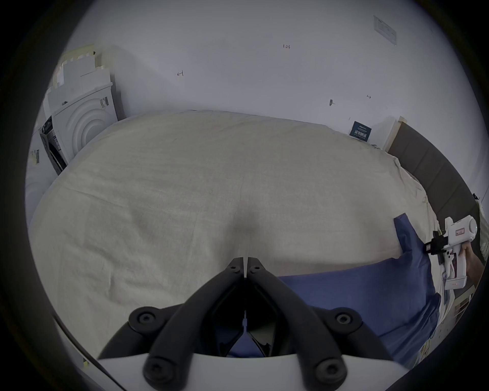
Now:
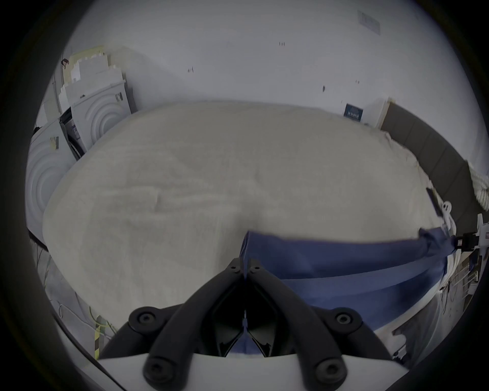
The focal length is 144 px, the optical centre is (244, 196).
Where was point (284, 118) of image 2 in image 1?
[281, 144]
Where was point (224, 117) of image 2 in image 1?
[206, 141]
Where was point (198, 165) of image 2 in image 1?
[154, 234]
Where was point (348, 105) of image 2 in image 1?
[355, 123]
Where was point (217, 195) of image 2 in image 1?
[172, 293]
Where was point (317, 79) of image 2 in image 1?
[324, 92]
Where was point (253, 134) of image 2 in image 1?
[235, 176]
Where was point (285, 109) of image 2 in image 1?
[284, 128]
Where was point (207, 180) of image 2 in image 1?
[161, 266]
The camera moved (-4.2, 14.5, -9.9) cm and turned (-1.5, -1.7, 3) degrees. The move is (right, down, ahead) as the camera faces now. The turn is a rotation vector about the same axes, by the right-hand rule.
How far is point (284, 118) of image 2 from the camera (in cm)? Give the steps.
Match in image 1: (281, 144)
Lens distortion: too large to triangulate
Estimated depth ≈ 58.0 cm
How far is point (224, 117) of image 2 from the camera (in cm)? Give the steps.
Match in image 1: (206, 141)
Lens distortion: too large to triangulate
Estimated depth ≈ 55.8 cm
